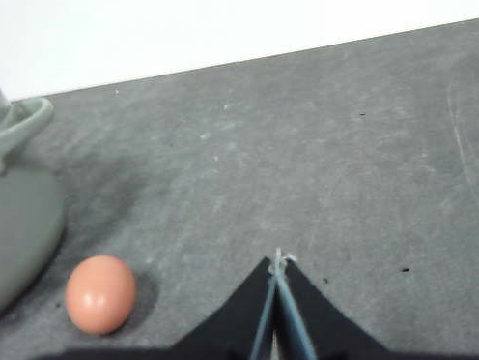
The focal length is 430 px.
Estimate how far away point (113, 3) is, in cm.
70.7
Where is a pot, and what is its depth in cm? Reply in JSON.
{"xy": [3, 213], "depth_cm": 29.8}
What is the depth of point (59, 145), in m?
0.572
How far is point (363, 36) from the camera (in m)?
0.725
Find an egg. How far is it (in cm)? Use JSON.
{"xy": [100, 293], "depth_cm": 27.2}
